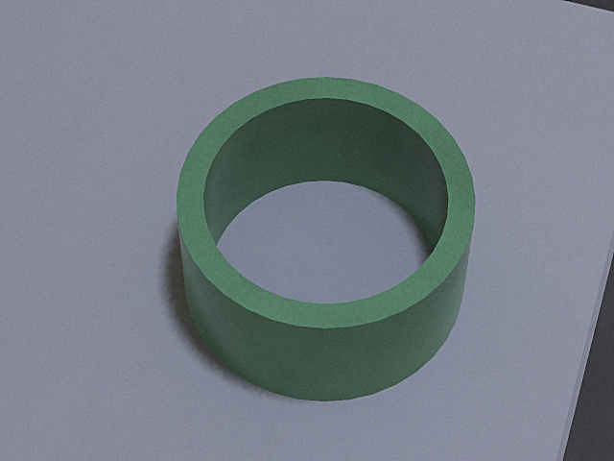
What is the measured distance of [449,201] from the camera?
1.858ft

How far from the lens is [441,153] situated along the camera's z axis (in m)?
0.576

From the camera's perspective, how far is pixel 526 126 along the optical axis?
640mm

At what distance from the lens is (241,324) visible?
0.557 m

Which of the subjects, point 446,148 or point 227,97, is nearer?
point 446,148

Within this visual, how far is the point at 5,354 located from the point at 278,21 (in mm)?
162

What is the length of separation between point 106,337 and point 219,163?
0.225ft

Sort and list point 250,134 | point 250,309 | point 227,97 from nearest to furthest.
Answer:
point 250,309
point 250,134
point 227,97

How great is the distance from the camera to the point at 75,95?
25.47 inches

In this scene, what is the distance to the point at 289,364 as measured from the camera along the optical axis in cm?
56.5

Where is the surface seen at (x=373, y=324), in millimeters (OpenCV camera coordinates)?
(20, 28, 545)

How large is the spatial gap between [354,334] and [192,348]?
69 mm

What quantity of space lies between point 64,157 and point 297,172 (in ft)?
0.268

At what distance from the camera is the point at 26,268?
0.609 m

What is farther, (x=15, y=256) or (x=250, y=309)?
(x=15, y=256)

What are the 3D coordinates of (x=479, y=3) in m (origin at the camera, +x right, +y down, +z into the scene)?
(0.063, -0.083, 0.669)

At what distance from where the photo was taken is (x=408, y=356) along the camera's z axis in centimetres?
57.5

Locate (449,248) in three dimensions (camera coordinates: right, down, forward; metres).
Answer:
(0.043, 0.005, 0.557)

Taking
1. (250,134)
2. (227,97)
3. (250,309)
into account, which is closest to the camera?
(250,309)

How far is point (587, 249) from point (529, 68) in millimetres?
77

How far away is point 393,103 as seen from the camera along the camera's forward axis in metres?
0.586

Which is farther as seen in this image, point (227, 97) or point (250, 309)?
point (227, 97)

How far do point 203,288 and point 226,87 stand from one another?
0.111 metres
